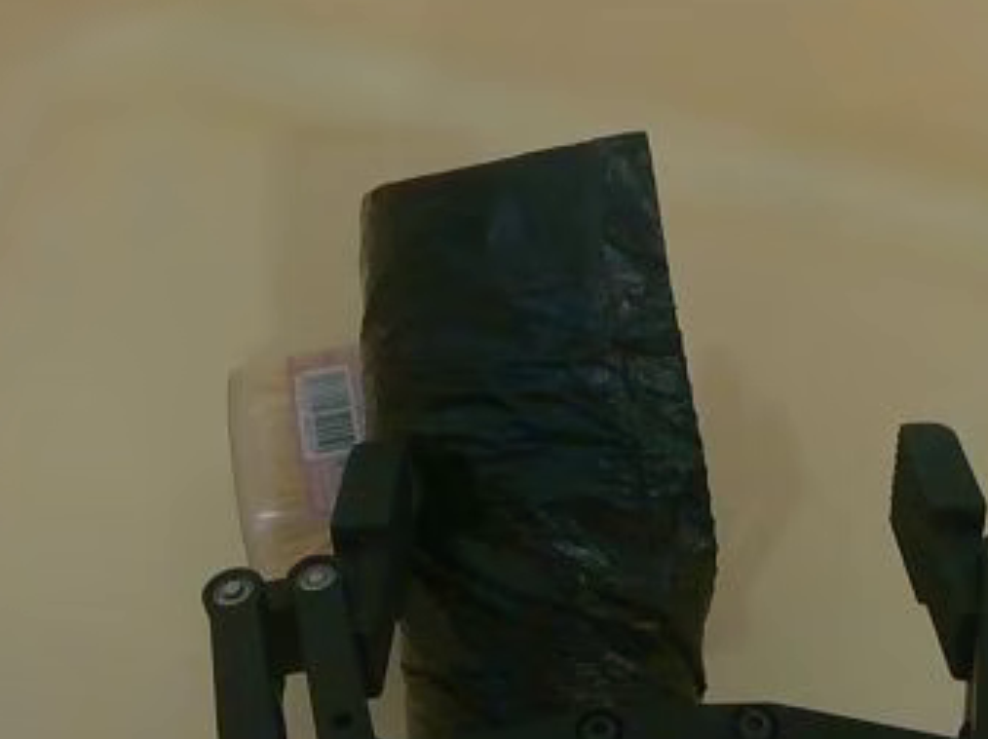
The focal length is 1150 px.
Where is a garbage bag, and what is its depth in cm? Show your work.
Position in the image: (518, 340)
Edge pixels: (412, 455), (693, 418)
Size in pixels = sqrt((693 - 412)^2 + (455 - 418)^2) = 283 px
Actual size ≈ 4.2 cm
Depth = focal length * actual size / size in pixels = 1150 * 4.2 / 283 = 17.1 cm
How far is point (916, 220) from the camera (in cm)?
29.7
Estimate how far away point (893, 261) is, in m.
0.293
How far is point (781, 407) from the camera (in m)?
0.271
